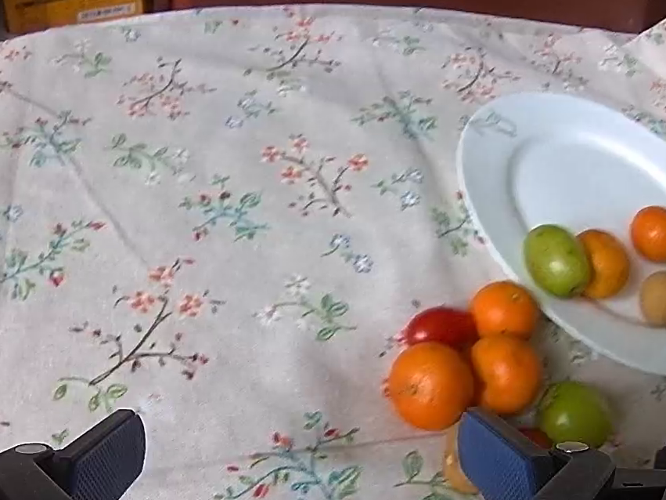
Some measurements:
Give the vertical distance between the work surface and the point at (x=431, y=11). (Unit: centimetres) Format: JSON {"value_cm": 1.6}
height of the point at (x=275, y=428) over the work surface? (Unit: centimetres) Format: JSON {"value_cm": 0.0}
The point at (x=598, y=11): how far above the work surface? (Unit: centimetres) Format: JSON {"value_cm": 3.5}
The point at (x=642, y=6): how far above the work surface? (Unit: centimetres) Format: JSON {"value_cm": 5.0}
